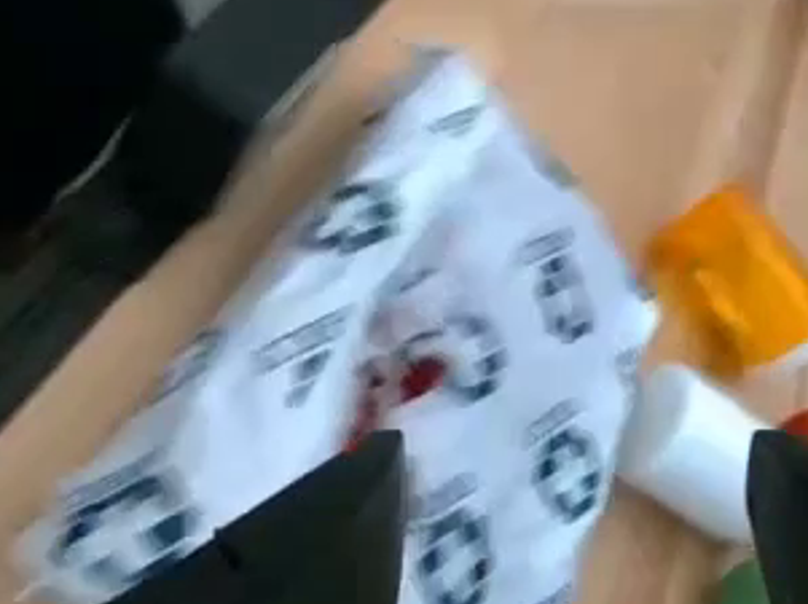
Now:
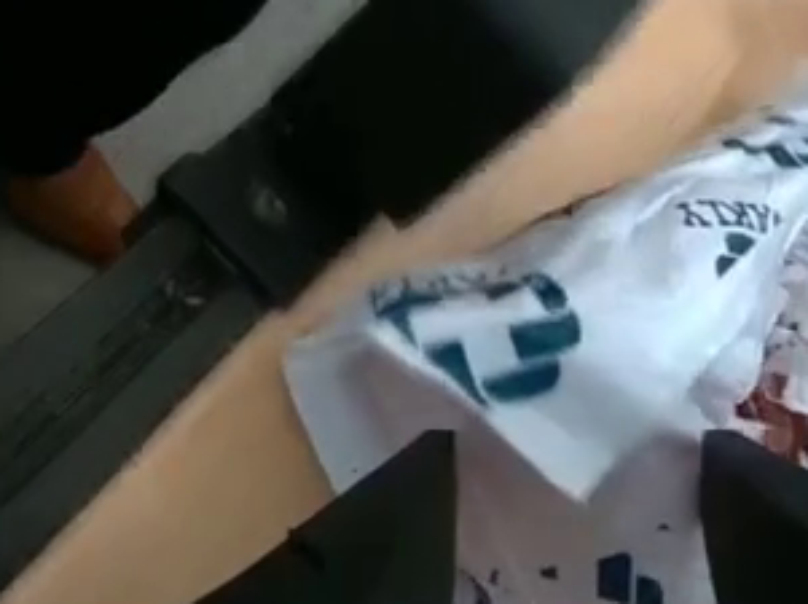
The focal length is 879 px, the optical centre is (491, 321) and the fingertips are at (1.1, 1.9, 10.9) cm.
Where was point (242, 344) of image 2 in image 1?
[108, 310]
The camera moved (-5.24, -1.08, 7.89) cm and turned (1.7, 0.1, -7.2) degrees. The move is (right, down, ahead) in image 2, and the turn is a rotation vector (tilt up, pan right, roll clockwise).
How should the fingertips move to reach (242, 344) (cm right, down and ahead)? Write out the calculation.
Match in image 1: (108, 310)
Lens distortion: small
With the camera's turn undone = (108, 310) rotated by (-1.7, -0.1, 7.2) degrees = (109, 288)
Parallax in x = 109 - 242 = -133 px
Pixels from centre = 109 - 491 = -382 px
Depth = (focal length * move right - pixels from centre * move ahead) / parallax = (879 * (-5.24) - (-382) * 7.89) / (-133) = (-4605.96 - (-3013.98)) / (-133) = -1591.98 / (-133) = 12.0 cm
Right of the camera = (x - centre x) * depth / focal length = (242 - 491) * 12.0 / 879 = -3.4 cm
Down from the camera = (y - centre y) * depth / focal length = (344 - 321) * 12.0 / 879 = 0.3 cm
Offset = (right, down, depth) - fingertips = (-3.4, 0.3, 12.0) - (1.1, 1.9, 10.9) = (-4.5, -1.6, 1.1) cm
Is that point where the fingertips would close? no
